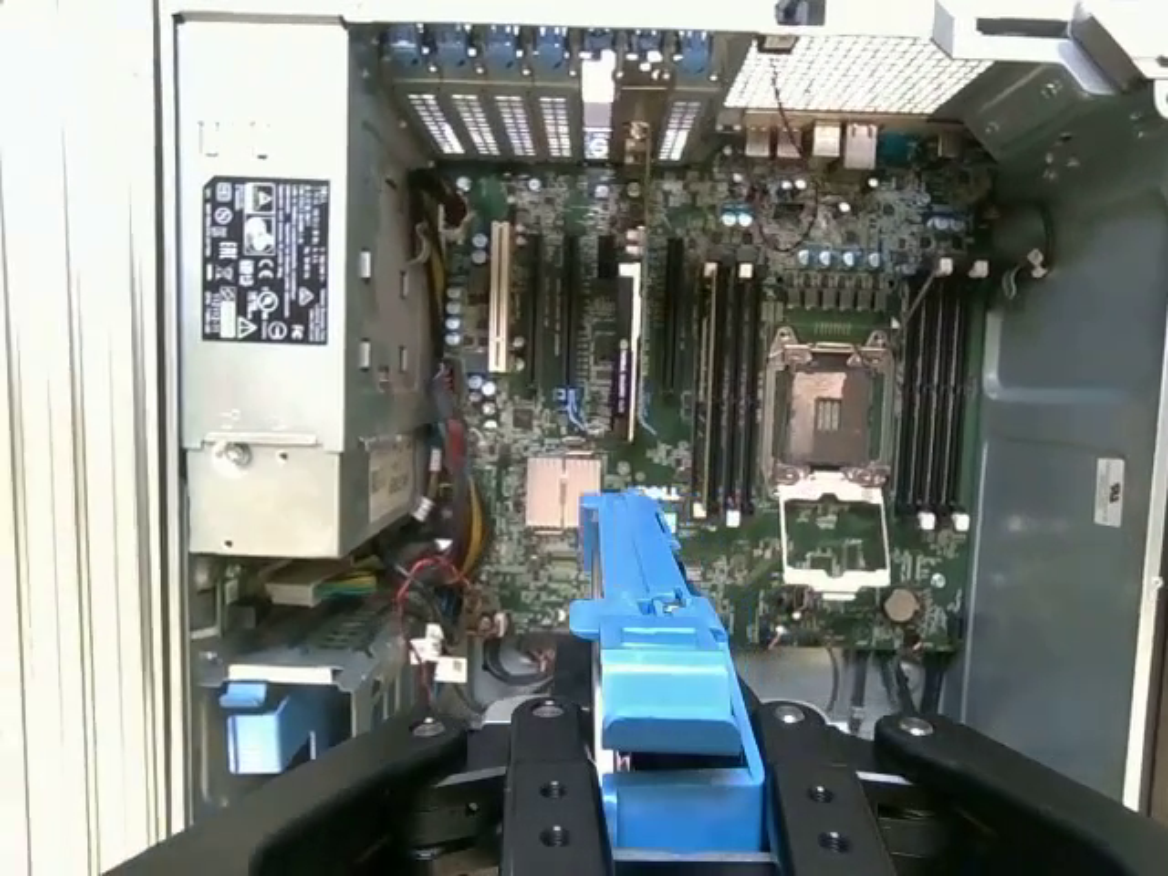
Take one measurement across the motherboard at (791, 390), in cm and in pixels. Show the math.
Actual size ≈ 31.1 cm
Edge pixels: (465, 383), (976, 394)
Size in the image = √((976 − 465)² + (394 − 383)²) = 511 px
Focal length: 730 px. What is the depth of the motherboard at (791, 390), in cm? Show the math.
Distance from the camera = focal length × actual size ÷ size in the image = 730 × 31.1 ÷ 511 = 44.4 cm
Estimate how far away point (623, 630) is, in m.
0.124
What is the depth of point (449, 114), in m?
0.358
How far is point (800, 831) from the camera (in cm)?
8.3
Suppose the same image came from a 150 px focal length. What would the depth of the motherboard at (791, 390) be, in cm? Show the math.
Distance from the camera = focal length × actual size ÷ size in the image = 150 × 31.1 ÷ 511 = 9.1 cm
